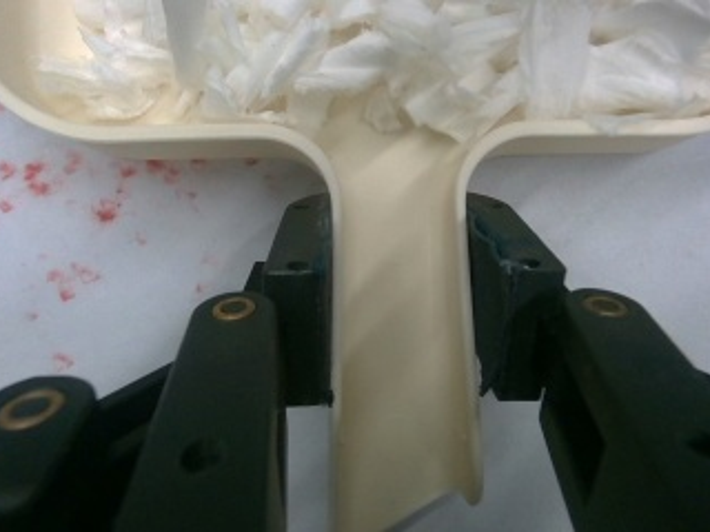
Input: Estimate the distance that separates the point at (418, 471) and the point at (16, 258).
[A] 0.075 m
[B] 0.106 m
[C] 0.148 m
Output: [B] 0.106 m
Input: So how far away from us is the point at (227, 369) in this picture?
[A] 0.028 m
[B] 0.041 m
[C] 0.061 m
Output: [C] 0.061 m
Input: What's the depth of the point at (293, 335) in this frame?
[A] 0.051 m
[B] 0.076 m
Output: [B] 0.076 m
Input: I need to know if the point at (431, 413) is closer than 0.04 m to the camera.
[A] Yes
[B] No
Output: [B] No
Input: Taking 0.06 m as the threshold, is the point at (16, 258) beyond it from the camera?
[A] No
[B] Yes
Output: [B] Yes
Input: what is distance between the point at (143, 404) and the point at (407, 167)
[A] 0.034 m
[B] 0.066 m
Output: [B] 0.066 m
